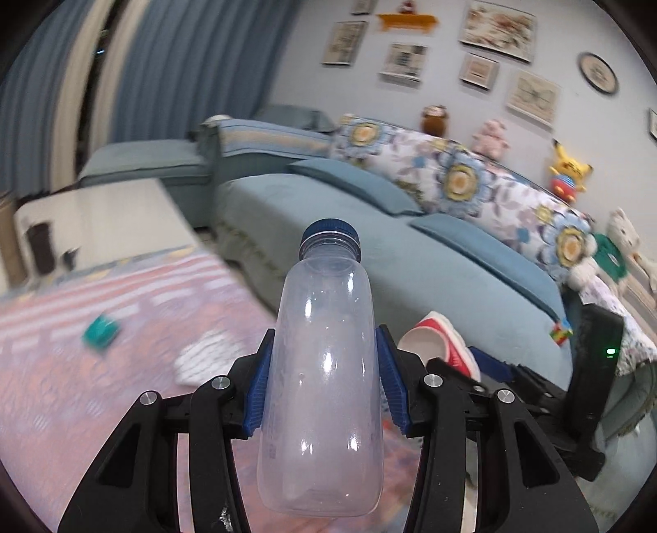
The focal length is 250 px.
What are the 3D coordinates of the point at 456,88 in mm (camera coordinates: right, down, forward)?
(726, -1039, 1018)

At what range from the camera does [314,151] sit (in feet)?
4.216

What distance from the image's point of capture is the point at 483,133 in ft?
3.138

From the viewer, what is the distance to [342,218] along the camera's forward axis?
79.9cm

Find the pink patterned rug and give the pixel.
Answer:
[61, 389]

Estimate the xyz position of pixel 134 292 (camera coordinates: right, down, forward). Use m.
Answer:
(-0.318, 0.036, 0.324)

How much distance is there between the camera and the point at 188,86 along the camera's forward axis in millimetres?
1428

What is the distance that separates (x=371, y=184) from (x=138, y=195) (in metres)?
0.905

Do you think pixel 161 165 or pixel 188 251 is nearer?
pixel 188 251

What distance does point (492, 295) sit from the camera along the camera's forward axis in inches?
23.69

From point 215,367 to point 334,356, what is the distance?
9.81 inches

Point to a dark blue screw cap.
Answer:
(330, 229)

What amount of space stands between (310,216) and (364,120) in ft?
2.706

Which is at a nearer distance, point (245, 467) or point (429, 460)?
point (429, 460)

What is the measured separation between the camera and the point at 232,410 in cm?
6.7

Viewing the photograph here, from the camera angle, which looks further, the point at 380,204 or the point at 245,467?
the point at 380,204

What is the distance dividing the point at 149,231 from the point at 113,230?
0.109 meters

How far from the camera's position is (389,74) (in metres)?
1.228

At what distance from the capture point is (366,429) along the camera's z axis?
0.075 meters
